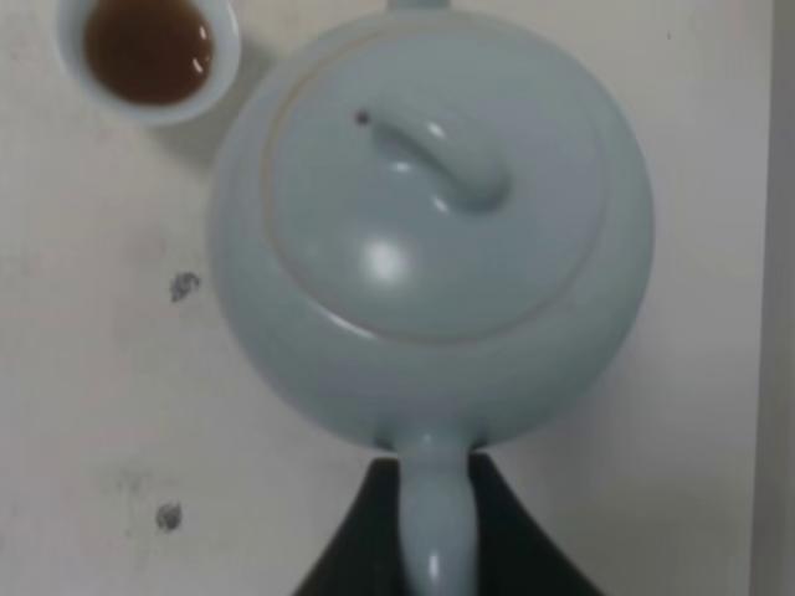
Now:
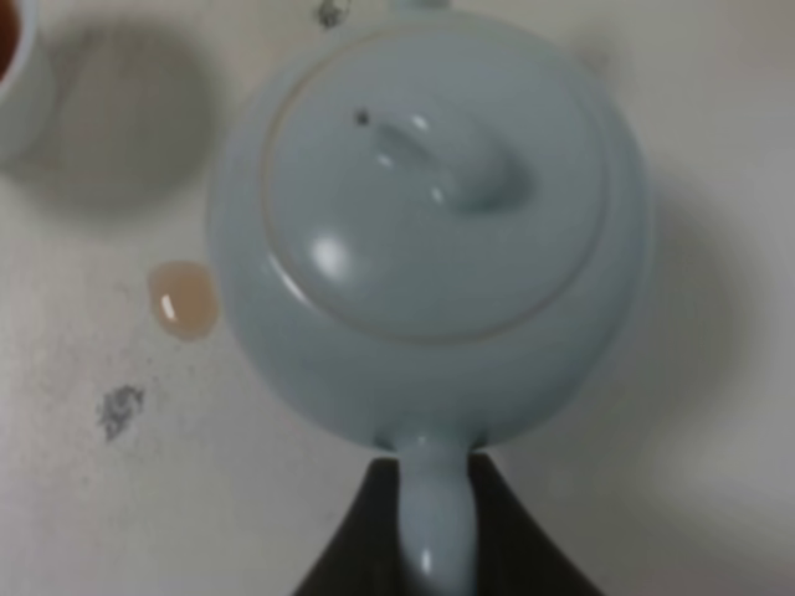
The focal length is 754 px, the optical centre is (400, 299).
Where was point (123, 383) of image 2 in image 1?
[189, 270]
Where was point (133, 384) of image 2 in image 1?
[195, 272]
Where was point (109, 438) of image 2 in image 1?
[173, 301]
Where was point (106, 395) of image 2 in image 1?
[177, 274]
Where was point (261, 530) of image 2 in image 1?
[250, 376]
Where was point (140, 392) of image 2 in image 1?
[199, 279]
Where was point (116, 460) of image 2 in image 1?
[175, 314]
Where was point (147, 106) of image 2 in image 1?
[244, 101]
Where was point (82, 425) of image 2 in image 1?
[158, 288]
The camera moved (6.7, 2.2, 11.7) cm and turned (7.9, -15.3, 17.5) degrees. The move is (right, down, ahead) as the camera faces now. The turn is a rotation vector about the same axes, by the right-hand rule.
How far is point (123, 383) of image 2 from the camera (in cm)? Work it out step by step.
Match in image 1: (189, 270)
Lens distortion: small
Corrected for the turn = (189, 270) rotated by (-7.9, 15.3, -17.5) degrees = (409, 405)
Shift in x = 409 - 123 = 286 px
Pixels from centre = 409 - 400 = 9 px
Depth = (focal length * move right - pixels from centre * move ahead) / shift = (754 * 6.7 - 9 * 11.7) / 286 = (5051.8 - 105.3) / 286 = 4946.5 / 286 = 17.3 cm
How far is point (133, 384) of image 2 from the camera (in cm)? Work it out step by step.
Match in image 1: (195, 272)
Lens distortion: small
Corrected for the turn = (195, 272) rotated by (-7.9, 15.3, -17.5) degrees = (415, 406)
Shift in x = 415 - 133 = 282 px
Pixels from centre = 415 - 400 = 15 px
Depth = (focal length * move right - pixels from centre * move ahead) / shift = (754 * 6.7 - 15 * 11.7) / 282 = (5051.8 - 175.5) / 282 = 4876.3 / 282 = 17.3 cm
